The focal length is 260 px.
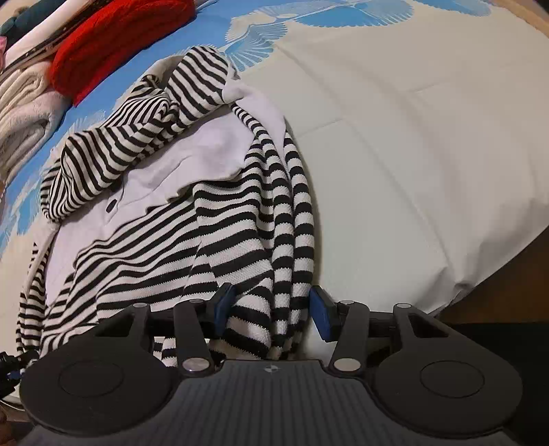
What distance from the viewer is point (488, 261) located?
140 millimetres

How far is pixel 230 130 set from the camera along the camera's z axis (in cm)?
27.0

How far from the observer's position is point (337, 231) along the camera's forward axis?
187mm

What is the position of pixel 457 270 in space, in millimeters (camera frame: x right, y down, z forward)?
(132, 28, 147)

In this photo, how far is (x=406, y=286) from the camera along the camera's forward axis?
155 millimetres

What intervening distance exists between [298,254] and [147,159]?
0.239 m

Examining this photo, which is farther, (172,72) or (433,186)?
(172,72)

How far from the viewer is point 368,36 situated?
29.2cm

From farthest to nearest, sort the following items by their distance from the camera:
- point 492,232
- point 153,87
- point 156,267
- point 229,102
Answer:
point 153,87
point 229,102
point 156,267
point 492,232

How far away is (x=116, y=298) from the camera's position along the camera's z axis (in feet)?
0.665

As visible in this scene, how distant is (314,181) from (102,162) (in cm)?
27.7

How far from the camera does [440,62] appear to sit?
9.03 inches

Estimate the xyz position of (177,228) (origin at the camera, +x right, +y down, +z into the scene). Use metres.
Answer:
(-0.088, -0.002, 0.229)

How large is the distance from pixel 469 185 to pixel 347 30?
12.93 inches

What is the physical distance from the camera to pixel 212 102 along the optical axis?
0.277 meters

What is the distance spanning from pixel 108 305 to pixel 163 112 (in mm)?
231

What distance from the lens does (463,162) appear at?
6.80 inches

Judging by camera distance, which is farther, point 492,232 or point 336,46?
point 336,46

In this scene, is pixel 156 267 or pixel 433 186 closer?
pixel 433 186

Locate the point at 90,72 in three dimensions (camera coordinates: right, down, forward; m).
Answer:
(-0.649, -0.567, 0.612)

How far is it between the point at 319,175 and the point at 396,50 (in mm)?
248

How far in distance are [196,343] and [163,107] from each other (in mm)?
304

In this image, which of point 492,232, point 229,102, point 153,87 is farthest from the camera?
point 153,87
